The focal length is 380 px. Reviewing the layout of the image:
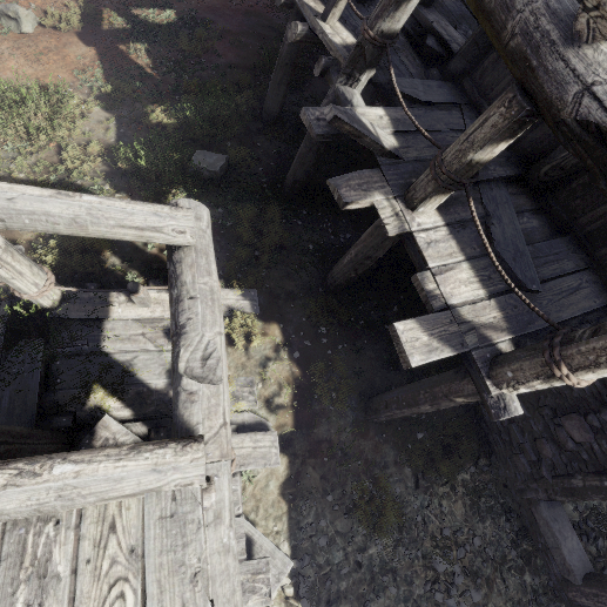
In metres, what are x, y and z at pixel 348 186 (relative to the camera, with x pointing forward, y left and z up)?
(4.80, -0.55, 1.50)

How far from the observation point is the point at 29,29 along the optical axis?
849cm

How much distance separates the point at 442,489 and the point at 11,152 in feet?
34.6

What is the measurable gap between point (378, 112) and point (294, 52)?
3.13 m

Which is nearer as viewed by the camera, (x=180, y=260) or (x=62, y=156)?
(x=180, y=260)

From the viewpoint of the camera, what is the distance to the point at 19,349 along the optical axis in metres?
5.11

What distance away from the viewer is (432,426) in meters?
6.49

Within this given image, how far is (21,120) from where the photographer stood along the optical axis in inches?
272

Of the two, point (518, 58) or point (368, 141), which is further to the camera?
point (368, 141)

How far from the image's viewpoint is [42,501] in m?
2.37

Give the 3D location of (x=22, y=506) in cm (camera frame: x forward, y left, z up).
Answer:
(232, 180, -130)

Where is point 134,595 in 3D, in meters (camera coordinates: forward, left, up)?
(2.44, 1.11, -1.91)

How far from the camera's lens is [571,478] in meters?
5.95

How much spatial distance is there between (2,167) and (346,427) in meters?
8.12

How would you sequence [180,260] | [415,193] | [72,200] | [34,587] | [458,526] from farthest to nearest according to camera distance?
[458,526] → [415,193] → [180,260] → [72,200] → [34,587]

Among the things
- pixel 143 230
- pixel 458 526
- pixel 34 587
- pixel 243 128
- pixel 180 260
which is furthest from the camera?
pixel 243 128

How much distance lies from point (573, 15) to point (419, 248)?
2382mm

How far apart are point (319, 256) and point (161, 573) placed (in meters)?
5.67

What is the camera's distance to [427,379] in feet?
17.1

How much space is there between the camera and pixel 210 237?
4.43m

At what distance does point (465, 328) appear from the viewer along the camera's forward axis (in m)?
4.38

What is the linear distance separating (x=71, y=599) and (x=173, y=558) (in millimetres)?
626

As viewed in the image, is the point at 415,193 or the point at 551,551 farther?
the point at 551,551
